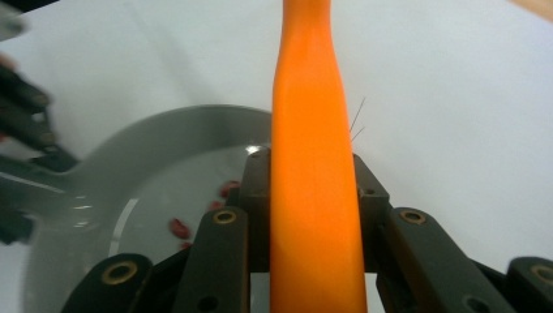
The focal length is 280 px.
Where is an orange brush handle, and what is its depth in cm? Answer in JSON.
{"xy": [317, 277], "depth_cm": 6.6}
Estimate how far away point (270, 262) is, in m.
0.072
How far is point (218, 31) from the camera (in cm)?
27.0
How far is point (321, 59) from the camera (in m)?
0.091
